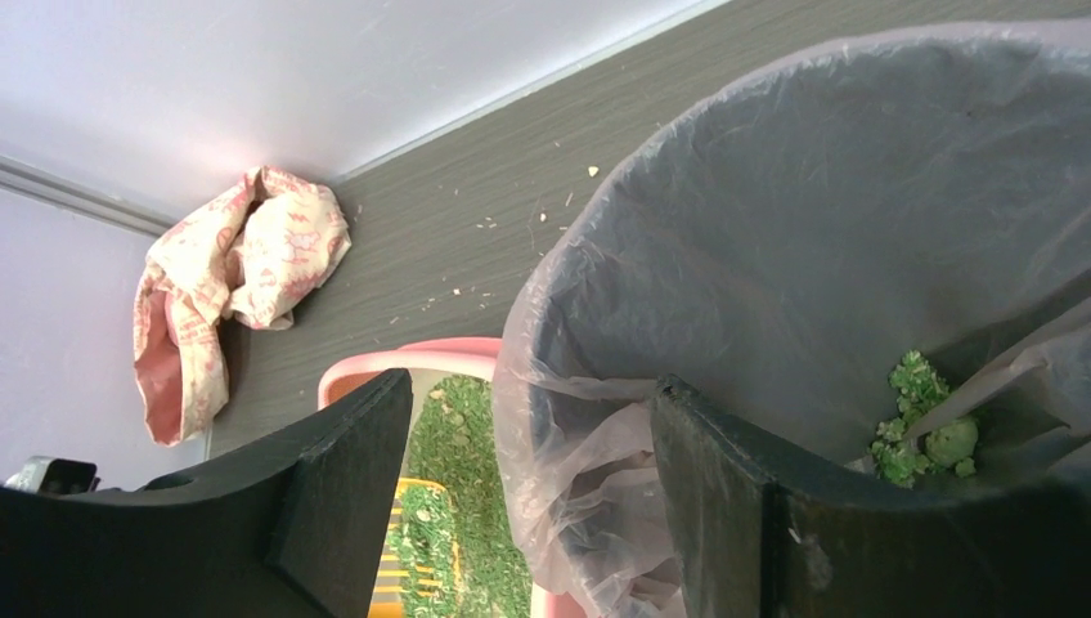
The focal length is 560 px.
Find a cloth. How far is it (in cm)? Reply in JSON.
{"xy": [255, 247], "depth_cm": 68.2}
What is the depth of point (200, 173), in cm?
75.7
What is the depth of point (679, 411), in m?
0.120
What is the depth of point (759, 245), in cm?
25.3
